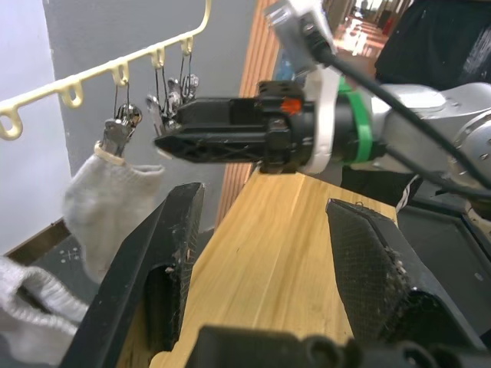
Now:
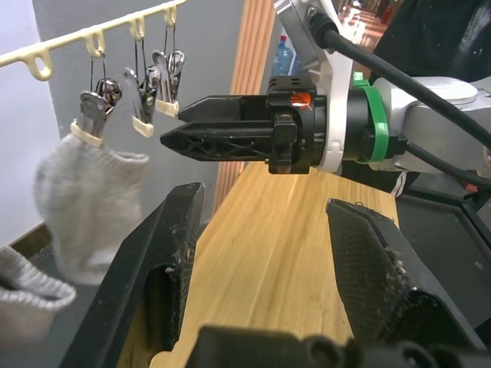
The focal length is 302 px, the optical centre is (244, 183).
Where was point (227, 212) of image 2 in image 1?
[232, 222]
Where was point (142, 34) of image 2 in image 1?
[162, 63]
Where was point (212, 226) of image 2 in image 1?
[217, 236]
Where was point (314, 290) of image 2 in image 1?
[316, 301]
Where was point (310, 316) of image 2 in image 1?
[312, 326]
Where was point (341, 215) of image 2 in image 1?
on the gripper
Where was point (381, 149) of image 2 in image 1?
moved
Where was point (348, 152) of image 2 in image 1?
moved
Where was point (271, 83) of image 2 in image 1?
moved
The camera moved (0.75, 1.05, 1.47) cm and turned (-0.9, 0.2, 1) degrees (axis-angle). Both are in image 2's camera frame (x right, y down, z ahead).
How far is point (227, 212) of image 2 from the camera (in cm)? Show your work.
Match in image 1: (232, 222)
Lens distortion: small
Corrected for the turn = (232, 222) rotated by (0.9, -0.2, -1) degrees = (232, 217)
Disparity in x = 232 - 227 = 5 px, too small to triangulate
Estimated depth ~ 50.7 cm
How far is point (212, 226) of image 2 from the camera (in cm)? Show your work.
Match in image 1: (217, 236)
Lens distortion: small
Corrected for the turn = (217, 236) rotated by (0.9, -0.2, -1) degrees = (217, 232)
Disparity in y = 232 - 226 = 6 px, too small to triangulate
Estimated depth ~ 47.7 cm
